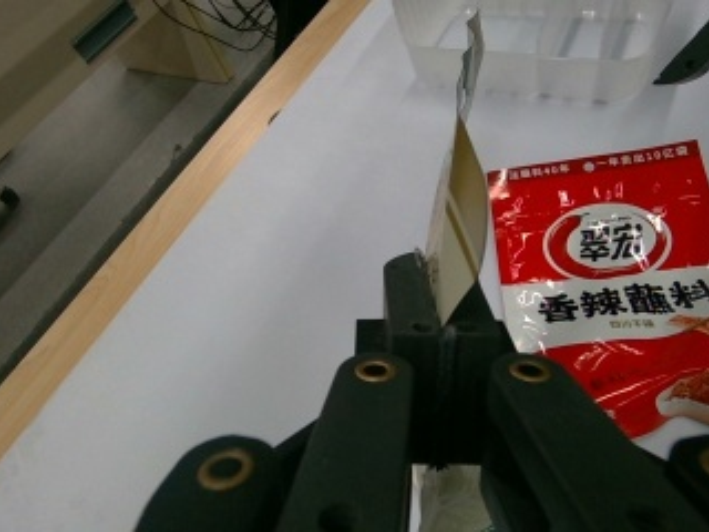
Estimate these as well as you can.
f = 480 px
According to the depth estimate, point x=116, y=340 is 42.7 cm from the camera.
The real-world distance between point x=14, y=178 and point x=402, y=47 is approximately 176.8 cm.
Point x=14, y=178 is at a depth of 176.7 cm.
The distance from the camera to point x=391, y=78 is 51.6 cm.
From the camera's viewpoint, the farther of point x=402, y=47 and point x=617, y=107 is point x=402, y=47.
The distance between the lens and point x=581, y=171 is 36.9 cm.
